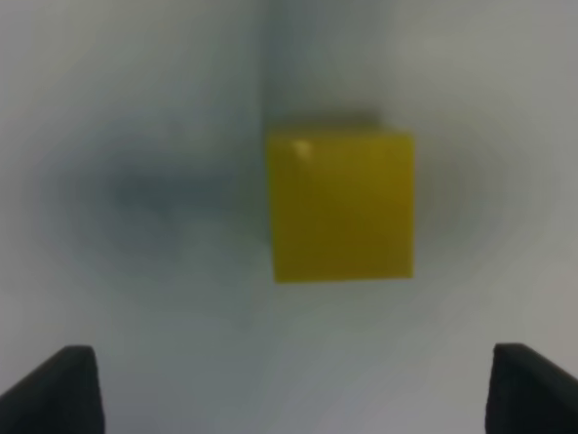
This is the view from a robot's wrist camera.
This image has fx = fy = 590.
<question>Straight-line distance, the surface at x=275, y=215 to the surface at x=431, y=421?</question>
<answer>Approximately 11.6 centimeters.</answer>
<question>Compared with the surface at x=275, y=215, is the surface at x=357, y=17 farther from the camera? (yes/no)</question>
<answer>Yes.</answer>
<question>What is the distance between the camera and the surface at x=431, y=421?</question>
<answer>Approximately 23.1 centimeters.</answer>
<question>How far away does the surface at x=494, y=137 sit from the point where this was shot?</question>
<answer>Approximately 21.2 centimeters.</answer>
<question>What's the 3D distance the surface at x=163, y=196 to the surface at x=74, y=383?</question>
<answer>Approximately 10.9 centimeters.</answer>
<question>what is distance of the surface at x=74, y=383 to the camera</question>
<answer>Approximately 10.5 centimeters.</answer>
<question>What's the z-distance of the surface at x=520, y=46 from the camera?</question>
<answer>Approximately 20.7 centimeters.</answer>
